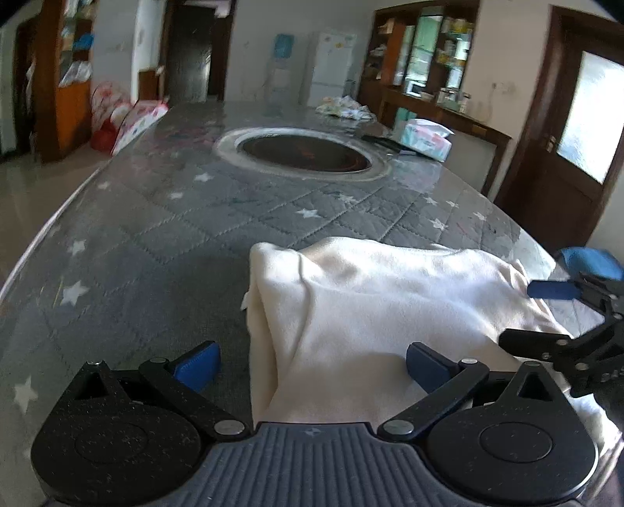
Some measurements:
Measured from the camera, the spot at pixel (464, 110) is 1.860 metres away.
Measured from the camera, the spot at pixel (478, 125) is 1.566 metres away.
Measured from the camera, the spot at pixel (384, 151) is 0.572 metres away.
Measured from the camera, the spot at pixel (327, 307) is 0.165 metres away.
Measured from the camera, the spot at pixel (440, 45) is 2.179 metres away.
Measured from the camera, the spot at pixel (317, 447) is 0.053 metres away.
